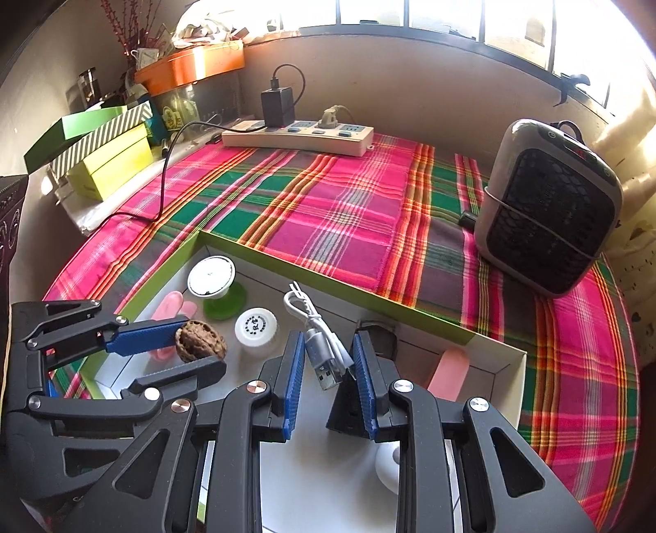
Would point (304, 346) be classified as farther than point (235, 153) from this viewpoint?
No

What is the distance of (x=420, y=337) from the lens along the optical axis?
138mm

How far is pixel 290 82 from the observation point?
1.420 feet

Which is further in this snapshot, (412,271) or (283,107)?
(283,107)

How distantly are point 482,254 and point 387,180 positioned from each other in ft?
0.486

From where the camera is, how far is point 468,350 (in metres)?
0.124

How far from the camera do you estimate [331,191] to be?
26.2 centimetres

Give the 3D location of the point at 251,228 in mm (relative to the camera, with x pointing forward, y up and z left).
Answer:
(227, 44, 70)

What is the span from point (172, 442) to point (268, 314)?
0.331ft

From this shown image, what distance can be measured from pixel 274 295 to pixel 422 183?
228mm

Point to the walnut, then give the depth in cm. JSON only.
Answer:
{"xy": [201, 341], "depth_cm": 12.2}

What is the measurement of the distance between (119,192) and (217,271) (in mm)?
389

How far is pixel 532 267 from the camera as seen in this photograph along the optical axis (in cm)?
15.5

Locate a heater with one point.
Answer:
[550, 205]

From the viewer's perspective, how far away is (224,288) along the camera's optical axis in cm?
14.4

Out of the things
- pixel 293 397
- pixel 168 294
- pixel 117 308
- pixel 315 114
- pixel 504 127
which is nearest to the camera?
pixel 293 397

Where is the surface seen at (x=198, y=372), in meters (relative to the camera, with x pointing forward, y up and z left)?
(0.109, -0.049, 0.064)

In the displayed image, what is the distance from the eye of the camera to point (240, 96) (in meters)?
0.487

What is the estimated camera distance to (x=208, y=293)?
0.142 m

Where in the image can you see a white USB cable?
(324, 353)
